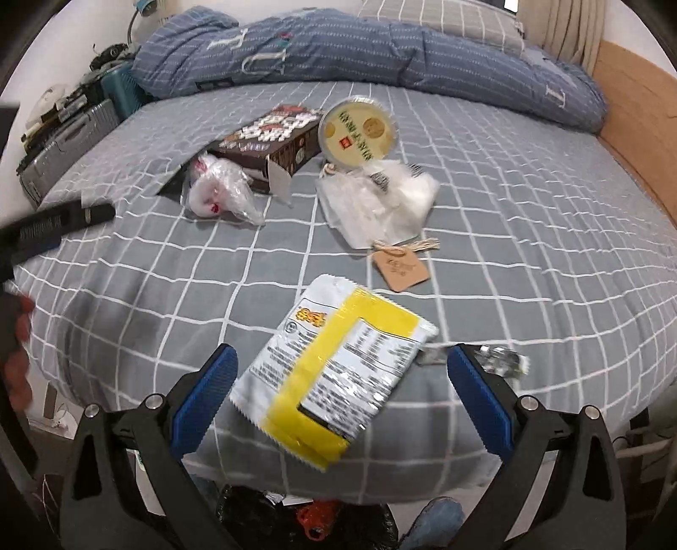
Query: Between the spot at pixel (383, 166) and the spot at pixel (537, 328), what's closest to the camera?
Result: That's the spot at pixel (537, 328).
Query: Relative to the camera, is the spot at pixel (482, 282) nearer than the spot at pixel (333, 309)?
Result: no
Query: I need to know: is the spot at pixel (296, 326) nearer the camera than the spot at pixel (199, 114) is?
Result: yes
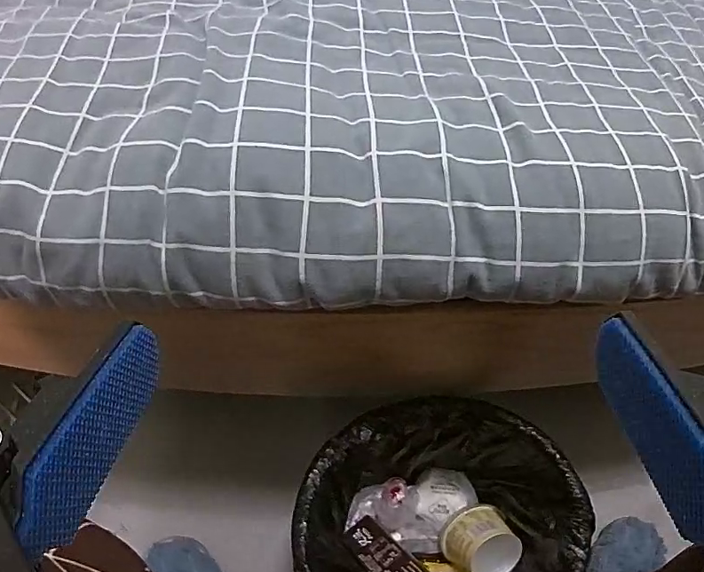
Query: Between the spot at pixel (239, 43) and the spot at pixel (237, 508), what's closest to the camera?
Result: That's the spot at pixel (239, 43).
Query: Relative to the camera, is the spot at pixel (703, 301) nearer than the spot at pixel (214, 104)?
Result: no
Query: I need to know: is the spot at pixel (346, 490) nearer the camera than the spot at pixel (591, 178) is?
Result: no
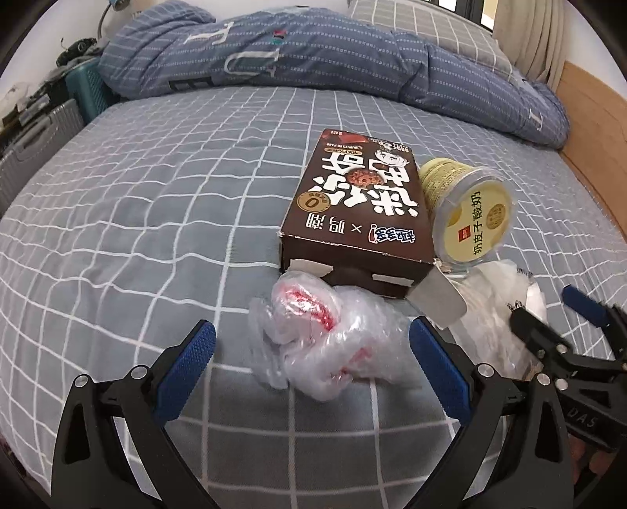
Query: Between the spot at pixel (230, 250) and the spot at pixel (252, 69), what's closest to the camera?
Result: That's the spot at pixel (230, 250).
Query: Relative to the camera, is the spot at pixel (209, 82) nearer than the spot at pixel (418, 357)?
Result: no
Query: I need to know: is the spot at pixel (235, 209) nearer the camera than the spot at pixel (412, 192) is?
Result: no
